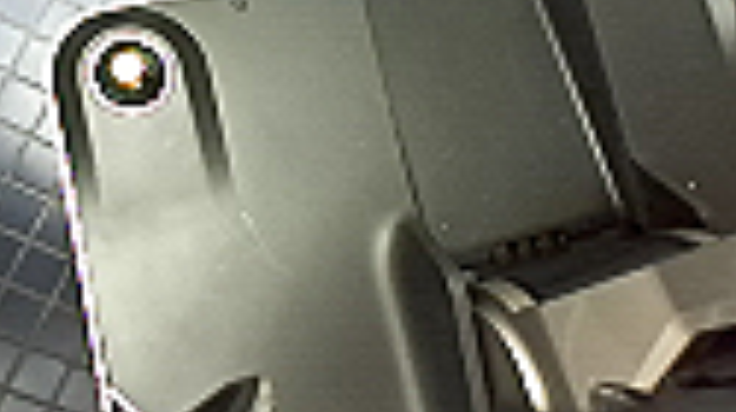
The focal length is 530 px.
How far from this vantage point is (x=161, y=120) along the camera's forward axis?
1.140 ft

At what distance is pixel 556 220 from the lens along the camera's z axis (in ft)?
1.508

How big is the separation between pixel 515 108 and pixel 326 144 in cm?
18.5

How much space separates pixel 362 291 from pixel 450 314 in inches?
2.54

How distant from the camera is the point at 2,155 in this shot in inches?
22.85

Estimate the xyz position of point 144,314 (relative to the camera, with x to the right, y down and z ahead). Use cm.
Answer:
(-14.5, 7.1, 33.5)

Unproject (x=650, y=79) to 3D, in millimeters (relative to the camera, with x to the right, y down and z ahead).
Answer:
(244, -110, 472)

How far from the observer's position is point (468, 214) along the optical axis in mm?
440

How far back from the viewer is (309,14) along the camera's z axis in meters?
0.385

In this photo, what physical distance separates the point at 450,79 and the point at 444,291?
0.198 meters

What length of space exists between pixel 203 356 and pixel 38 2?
498 millimetres

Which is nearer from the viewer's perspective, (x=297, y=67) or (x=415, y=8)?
(x=297, y=67)

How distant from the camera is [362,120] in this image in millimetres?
388

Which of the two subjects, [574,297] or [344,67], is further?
[344,67]

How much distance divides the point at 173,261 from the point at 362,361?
14.6 cm

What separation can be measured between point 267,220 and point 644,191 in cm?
31.4

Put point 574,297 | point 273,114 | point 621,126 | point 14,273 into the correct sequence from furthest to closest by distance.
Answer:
1. point 14,273
2. point 621,126
3. point 273,114
4. point 574,297

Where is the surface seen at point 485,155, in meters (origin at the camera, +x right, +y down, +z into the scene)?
(0.098, -0.042, 0.452)

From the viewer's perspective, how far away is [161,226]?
343 mm

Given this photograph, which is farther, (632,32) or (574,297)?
(632,32)

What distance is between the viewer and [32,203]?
0.591 meters

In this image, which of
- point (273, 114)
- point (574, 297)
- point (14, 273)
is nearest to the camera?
point (574, 297)

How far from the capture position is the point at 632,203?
0.464 meters
